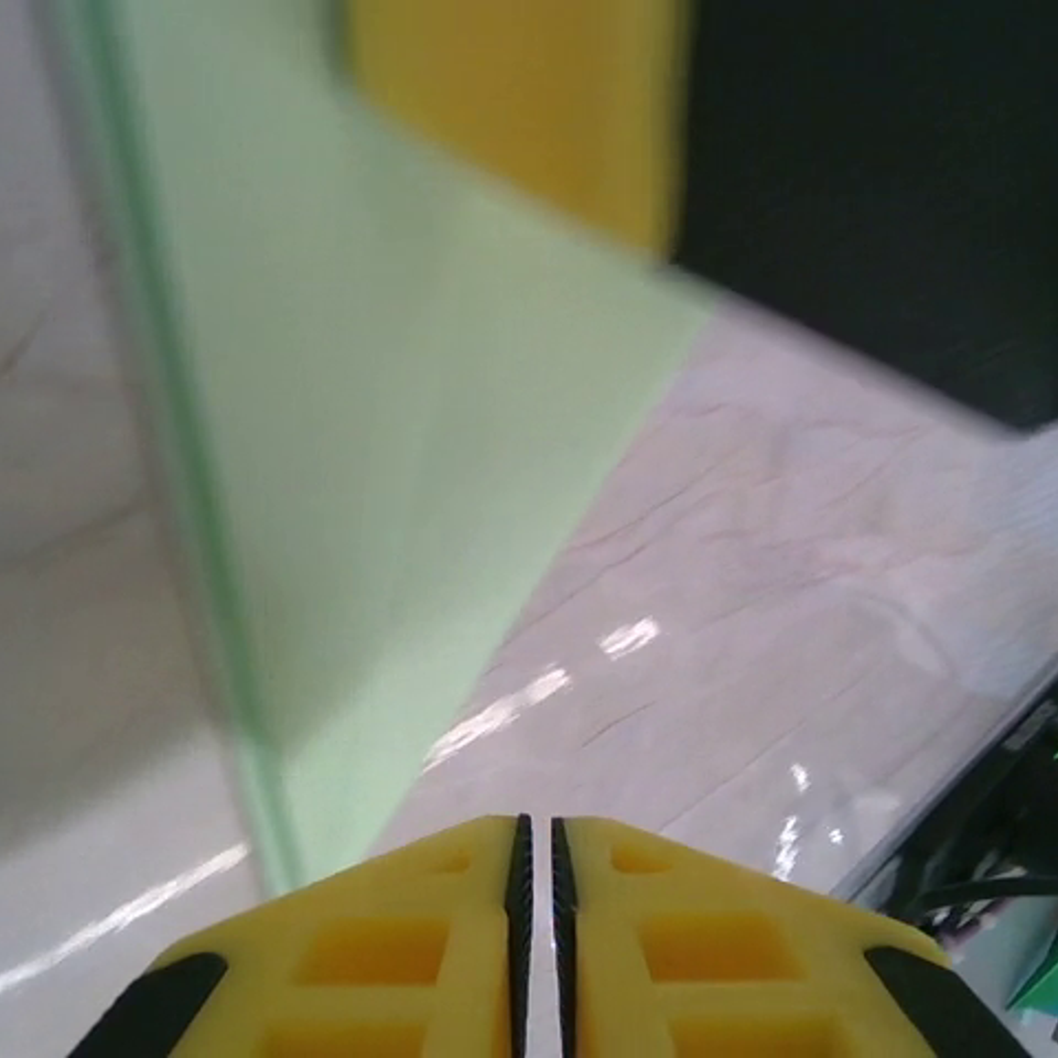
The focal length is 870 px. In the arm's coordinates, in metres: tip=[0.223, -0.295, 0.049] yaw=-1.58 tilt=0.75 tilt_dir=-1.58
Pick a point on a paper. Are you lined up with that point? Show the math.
Paper: pixel (371, 441)
Where the gripper would land if lowered straight down: (362, 712)
Gap right in the picture ≈ 0.005 m
Gap up in the picture ≈ 0.037 m
Picture right, in the arm's axes = (cos(yaw), sin(yaw)) = (cos(-1.58), sin(-1.58)) = (-0.009, -1.000)
Picture up, in the arm's axes = (-sin(yaw), cos(yaw)) = (1.000, -0.009)
Move = gap right × picture right + gap up × picture up = 0.005 × (-0.009, -1.000) + 0.037 × (1.000, -0.009) = (0.037, -0.005) m
Goal = tip + move = (0.223, -0.295) + (0.037, -0.005) = (0.260, -0.300) m
Length of the move = √(0.037² + (-0.005)²) = 0.037 m
Lined up (within 0.02 m)? 0.037 ≥ 0.02, so no
